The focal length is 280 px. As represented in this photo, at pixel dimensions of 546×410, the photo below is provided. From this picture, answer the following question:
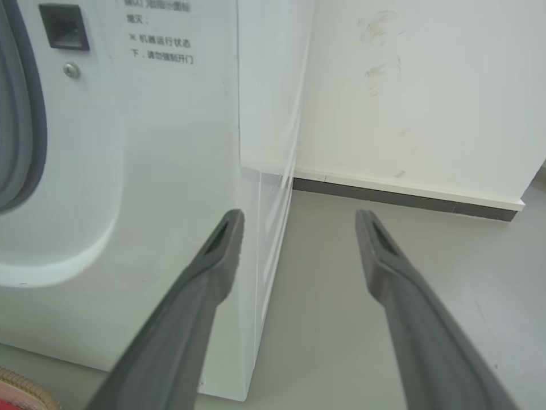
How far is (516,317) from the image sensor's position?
53.7 centimetres

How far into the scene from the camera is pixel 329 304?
22.29 inches

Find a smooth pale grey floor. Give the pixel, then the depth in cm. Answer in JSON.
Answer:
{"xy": [445, 273], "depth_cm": 62.8}

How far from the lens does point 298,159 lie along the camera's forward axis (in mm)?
822

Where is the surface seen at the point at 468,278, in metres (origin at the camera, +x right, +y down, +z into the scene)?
(0.459, 0.174, 0.618)

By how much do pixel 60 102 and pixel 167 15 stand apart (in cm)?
10.9

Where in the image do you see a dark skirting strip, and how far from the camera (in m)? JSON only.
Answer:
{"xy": [399, 200], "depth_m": 0.817}

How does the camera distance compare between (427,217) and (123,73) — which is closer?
(123,73)

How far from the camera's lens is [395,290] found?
7.5 cm

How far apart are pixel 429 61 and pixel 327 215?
1.476 feet

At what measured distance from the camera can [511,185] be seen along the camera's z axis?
0.715 m

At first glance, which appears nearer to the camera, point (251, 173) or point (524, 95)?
point (251, 173)

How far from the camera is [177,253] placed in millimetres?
218

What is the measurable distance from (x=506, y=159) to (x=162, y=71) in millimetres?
861

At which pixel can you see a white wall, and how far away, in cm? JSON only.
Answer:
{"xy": [416, 85], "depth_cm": 63.5}

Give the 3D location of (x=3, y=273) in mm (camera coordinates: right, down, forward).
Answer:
(-292, 74, 313)

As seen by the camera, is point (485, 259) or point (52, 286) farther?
point (485, 259)

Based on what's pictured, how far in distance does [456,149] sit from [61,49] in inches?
31.75

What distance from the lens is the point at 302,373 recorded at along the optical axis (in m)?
0.461

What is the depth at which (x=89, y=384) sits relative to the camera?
434mm
